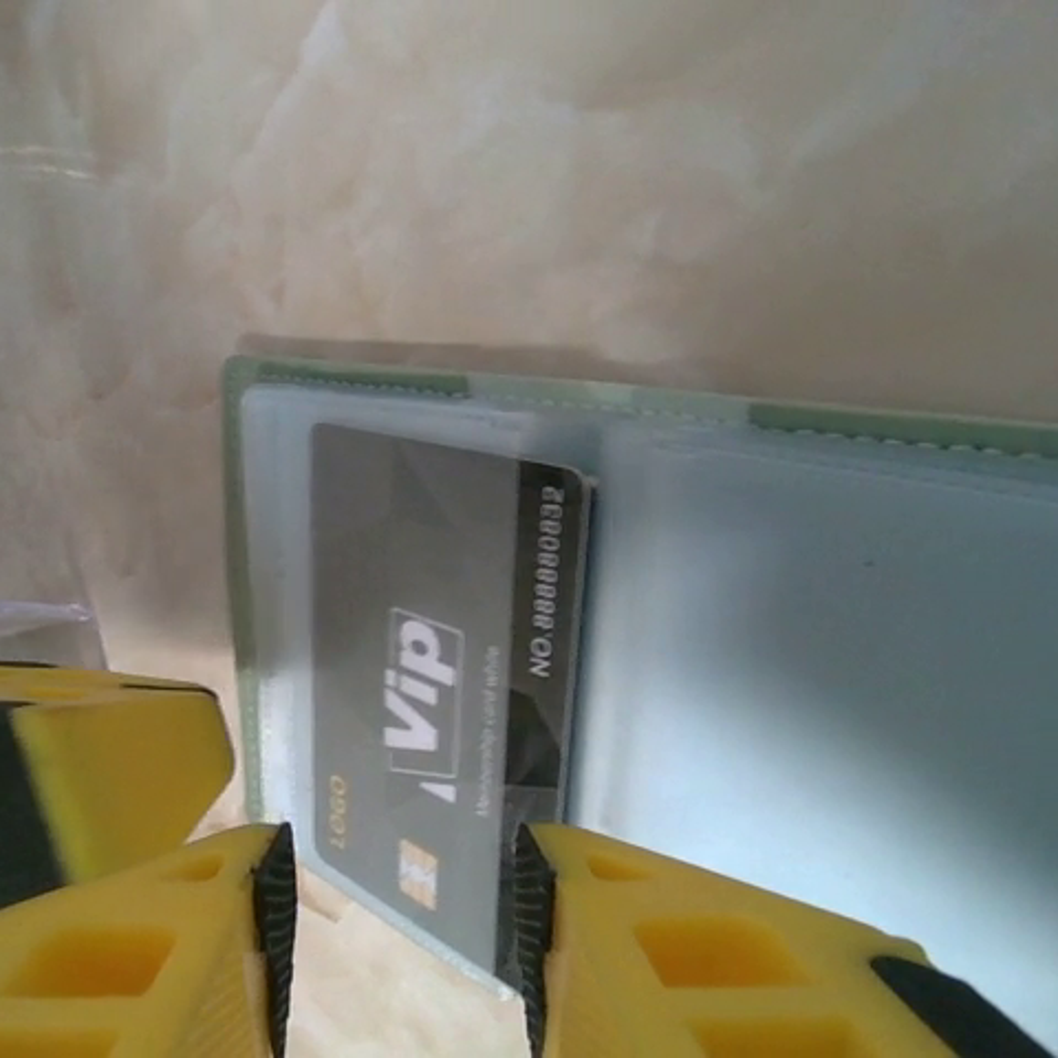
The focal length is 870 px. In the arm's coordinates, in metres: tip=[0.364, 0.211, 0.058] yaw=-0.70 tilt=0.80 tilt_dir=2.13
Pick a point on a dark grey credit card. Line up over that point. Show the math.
Dark grey credit card: pixel (435, 640)
Going straight down, the gripper lands at: (600, 746)
Gap right in the picture ≈ -0.028 m
Gap up in the picture ≈ 0.009 m
Picture right, in the arm's axes = (cos(yaw), sin(yaw)) = (cos(-0.70), sin(-0.70)) = (0.765, -0.644)
Picture up, in the arm's axes = (-sin(yaw), cos(yaw)) = (0.644, 0.765)
Move = gap right × picture right + gap up × picture up = -0.028 × (0.765, -0.644) + 0.009 × (0.644, 0.765) = (-0.016, 0.025) m
Goal = tip + move = (0.364, 0.211) + (-0.016, 0.025) = (0.348, 0.236) m
Length of the move = √((-0.016)² + 0.025²) = 0.030 m
Lined up to begin with (within 0.02 m)? 0.030 ≥ 0.02, so no
